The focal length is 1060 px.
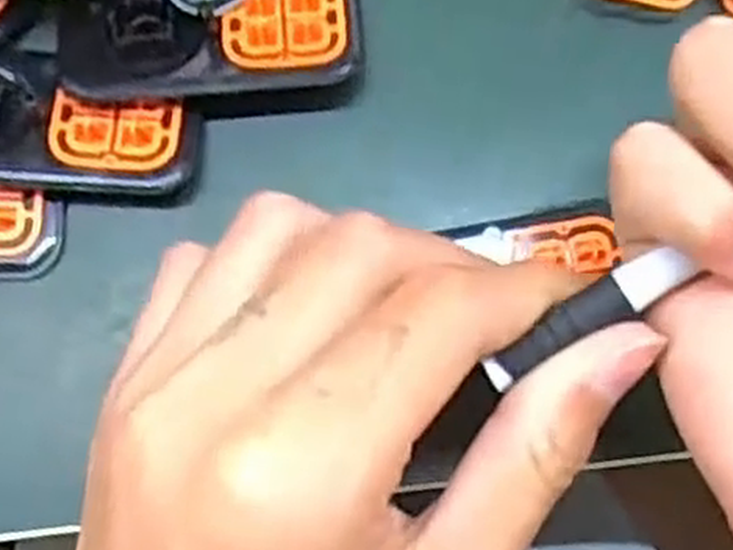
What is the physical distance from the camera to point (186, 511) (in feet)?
0.60

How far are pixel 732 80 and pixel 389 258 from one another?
71mm

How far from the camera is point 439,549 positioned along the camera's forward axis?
7.90 inches

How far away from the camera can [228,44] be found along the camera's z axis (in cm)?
28.2

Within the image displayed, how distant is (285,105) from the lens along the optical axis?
0.946 ft

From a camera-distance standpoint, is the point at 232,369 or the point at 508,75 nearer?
the point at 232,369

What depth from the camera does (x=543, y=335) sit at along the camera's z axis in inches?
8.21

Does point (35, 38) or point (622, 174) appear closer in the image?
point (622, 174)

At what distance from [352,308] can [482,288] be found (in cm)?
2.5

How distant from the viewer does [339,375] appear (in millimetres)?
186

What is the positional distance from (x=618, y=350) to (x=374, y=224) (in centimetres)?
5.4

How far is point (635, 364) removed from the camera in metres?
0.21

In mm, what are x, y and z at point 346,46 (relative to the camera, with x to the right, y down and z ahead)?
(-5, -59, 282)

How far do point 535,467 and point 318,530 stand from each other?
0.05 metres

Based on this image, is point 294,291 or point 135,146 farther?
point 135,146

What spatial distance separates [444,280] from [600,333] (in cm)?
3.4

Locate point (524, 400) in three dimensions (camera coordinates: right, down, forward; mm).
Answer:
(31, 25, 206)

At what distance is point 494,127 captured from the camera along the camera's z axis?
0.979 feet

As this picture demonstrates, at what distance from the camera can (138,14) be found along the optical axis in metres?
0.28

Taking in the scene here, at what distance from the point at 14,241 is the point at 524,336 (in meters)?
0.14

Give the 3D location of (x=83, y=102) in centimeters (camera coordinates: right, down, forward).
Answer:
(-7.1, -4.3, 28.3)
